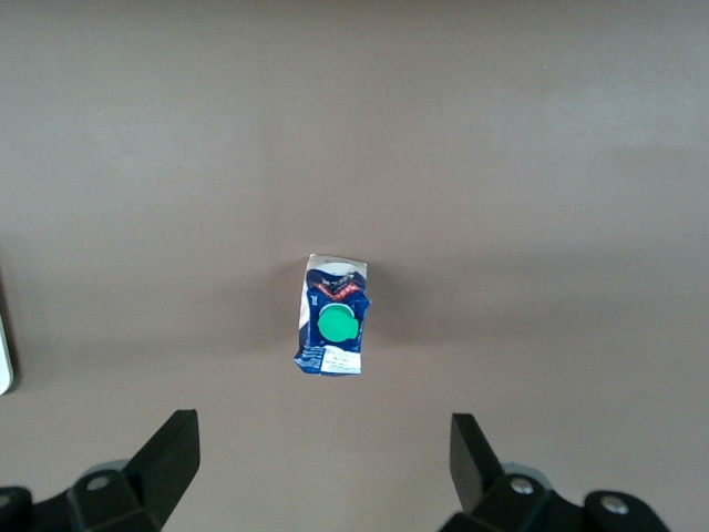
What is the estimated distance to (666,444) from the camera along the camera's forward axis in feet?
2.067

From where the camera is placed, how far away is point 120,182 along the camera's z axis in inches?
21.11

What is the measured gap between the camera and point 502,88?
524 millimetres

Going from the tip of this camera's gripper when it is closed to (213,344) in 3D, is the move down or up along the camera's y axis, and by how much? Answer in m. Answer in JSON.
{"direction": "down", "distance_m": 0.044}

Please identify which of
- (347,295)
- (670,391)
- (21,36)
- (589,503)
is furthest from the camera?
(670,391)

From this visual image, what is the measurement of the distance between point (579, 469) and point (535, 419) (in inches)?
4.44

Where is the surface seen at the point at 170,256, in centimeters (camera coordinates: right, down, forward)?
(-24.4, -1.4, 55.7)

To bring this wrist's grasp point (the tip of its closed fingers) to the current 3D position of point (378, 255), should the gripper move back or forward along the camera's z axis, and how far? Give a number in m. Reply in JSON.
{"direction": "forward", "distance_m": 0.399}

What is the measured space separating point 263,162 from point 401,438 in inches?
16.84

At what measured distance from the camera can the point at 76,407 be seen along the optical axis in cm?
59.6

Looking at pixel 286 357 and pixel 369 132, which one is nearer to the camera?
pixel 369 132

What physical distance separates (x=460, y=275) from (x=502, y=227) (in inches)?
3.24

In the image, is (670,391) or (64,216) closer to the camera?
(64,216)

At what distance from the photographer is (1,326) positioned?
565 millimetres

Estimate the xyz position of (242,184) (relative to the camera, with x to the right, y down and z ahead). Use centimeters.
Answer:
(-14.5, -10.5, 54.1)

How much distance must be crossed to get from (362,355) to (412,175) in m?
0.249

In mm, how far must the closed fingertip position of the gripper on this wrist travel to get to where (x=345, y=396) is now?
455

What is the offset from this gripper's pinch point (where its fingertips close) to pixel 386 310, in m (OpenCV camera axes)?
(0.050, -0.002, 0.415)

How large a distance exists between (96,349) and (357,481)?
41.3 cm

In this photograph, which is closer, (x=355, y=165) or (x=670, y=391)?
(x=355, y=165)

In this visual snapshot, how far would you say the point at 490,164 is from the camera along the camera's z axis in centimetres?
54.3

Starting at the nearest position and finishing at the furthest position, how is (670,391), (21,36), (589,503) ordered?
1. (589,503)
2. (21,36)
3. (670,391)

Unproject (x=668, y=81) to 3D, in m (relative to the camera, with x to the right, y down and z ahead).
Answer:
(0.386, -0.231, 0.527)

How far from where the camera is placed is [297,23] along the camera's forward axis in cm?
50.5

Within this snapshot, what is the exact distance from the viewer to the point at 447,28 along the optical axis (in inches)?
20.05

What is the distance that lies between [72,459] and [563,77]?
0.843m

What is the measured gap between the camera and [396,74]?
0.519 m
